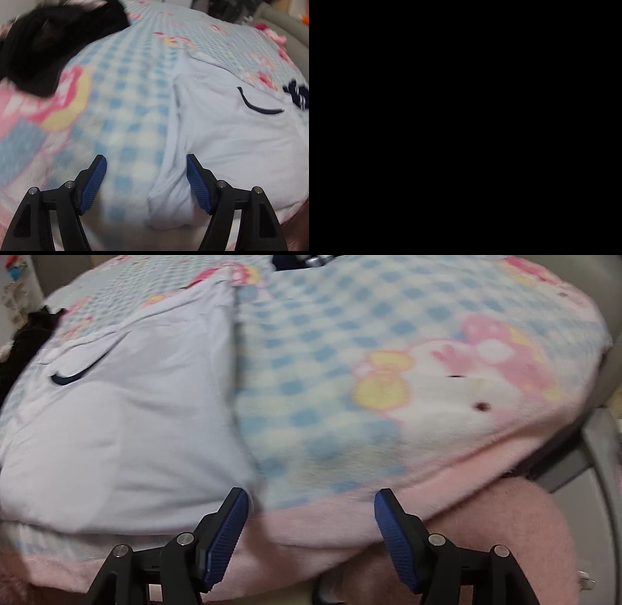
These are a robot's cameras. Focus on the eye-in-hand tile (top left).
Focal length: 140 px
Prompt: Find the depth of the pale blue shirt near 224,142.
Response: 131 mm.

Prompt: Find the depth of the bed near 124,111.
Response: 137 mm.

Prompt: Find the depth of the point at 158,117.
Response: 139 mm.

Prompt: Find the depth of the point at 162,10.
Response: 675 mm.

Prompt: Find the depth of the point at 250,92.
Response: 225 mm.

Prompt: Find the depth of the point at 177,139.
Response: 121 mm.

